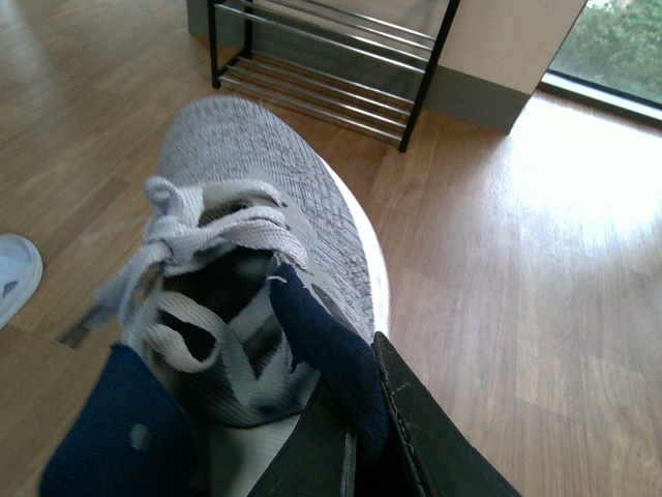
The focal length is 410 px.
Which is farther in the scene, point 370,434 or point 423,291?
point 423,291

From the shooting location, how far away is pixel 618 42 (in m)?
1.37

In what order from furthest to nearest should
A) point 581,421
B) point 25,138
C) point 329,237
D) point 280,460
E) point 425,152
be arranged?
point 425,152 > point 25,138 > point 581,421 > point 329,237 > point 280,460

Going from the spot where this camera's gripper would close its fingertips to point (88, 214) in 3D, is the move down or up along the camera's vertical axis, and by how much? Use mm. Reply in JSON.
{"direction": "up", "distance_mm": 91}

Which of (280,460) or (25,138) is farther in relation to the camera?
(25,138)

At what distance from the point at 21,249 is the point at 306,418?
2.495 feet

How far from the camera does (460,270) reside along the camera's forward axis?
2.577 feet

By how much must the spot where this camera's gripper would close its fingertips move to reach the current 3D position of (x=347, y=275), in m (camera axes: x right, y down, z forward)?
(-0.002, -0.015, 0.042)

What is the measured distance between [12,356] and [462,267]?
2.407 ft

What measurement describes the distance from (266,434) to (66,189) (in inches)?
32.18

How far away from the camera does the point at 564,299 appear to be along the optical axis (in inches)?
31.18

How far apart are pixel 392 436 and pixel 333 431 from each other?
0.036 ft

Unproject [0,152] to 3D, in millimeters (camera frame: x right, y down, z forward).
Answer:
(-634, -193, 782)

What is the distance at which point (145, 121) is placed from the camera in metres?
0.93

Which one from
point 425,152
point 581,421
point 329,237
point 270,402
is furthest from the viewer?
point 425,152

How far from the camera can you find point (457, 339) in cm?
68.9

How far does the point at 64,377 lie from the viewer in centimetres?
54.8

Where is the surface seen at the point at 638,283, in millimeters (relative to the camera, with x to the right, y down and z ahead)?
(656, 63, 870)

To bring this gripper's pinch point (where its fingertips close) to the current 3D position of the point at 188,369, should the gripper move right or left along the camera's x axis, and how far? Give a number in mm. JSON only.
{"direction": "left", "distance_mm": 47}

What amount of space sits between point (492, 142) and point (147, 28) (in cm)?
107.5

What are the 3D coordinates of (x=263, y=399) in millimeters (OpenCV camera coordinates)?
(-18, 39, 110)

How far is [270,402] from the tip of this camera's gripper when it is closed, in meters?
0.03

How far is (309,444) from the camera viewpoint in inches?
2.48

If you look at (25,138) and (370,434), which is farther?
(25,138)

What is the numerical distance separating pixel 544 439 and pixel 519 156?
2.533 feet

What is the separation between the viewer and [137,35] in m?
1.19

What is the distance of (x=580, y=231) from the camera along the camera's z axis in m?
0.94
